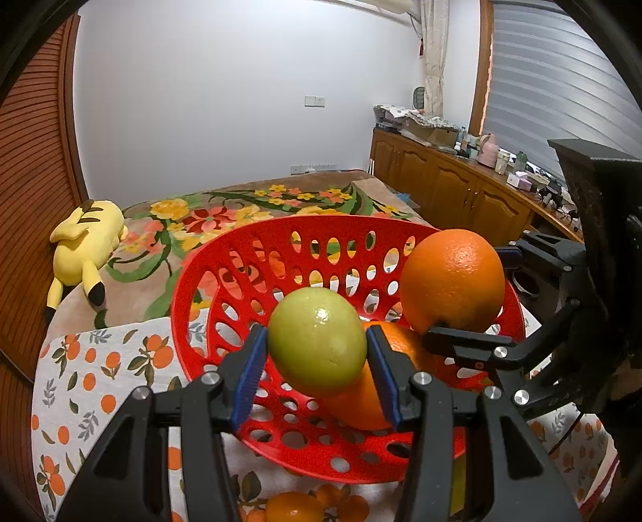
### does the yellow-green fruit @ (316, 341) sit further than 20 cm away from the lens
nope

### does the red perforated basket @ (249, 264) sit further than 40 cm away from the lens
nope

### does the spot at (177, 362) sit further than 46 cm away from the lens
nope

### does the spot at (391, 363) sit further than 10 cm away from the lens
nope

### does the spot at (243, 223) sit further than 50 cm away from the lens
yep

### does the spot at (214, 92) sit further than 200 cm away from the lens
nope

### In this image, which is closer: the spot at (343, 93) or the spot at (419, 349)?
the spot at (419, 349)

